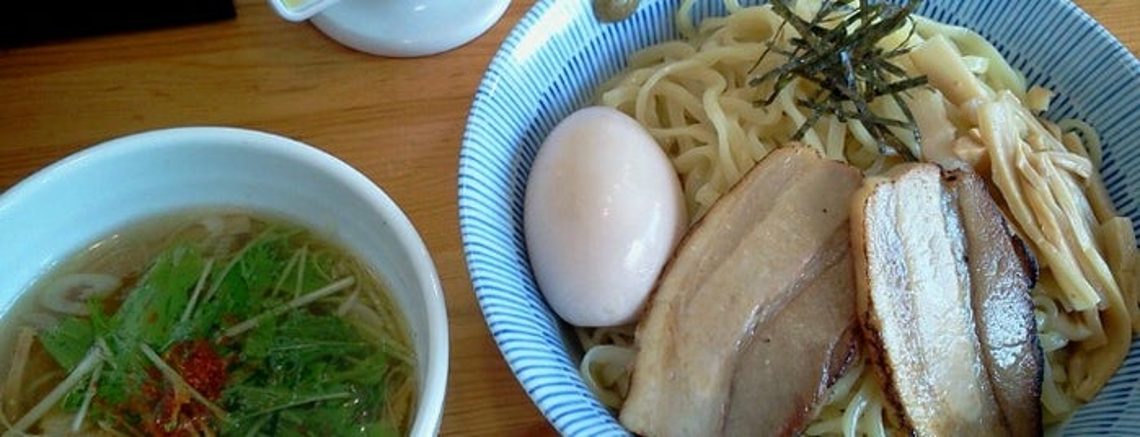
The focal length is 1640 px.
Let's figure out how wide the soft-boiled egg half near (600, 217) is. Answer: approx. 4.1cm
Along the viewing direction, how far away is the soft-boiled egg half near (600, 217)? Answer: approx. 40.2cm
